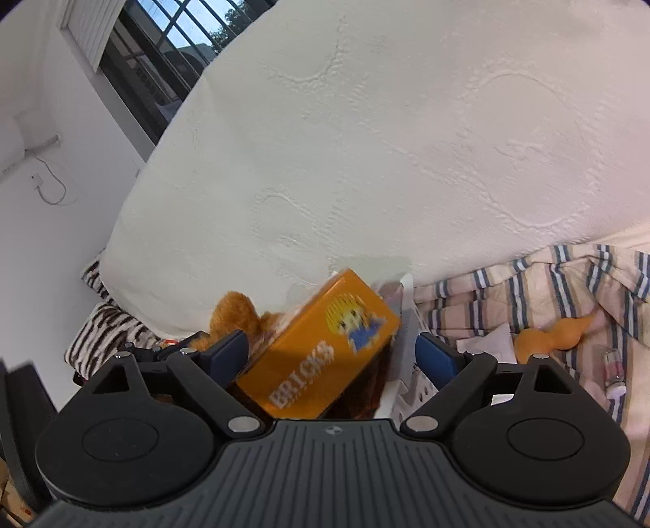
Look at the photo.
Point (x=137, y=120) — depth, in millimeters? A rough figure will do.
1063
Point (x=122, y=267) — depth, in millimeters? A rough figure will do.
906
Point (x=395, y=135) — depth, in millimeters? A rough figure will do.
307
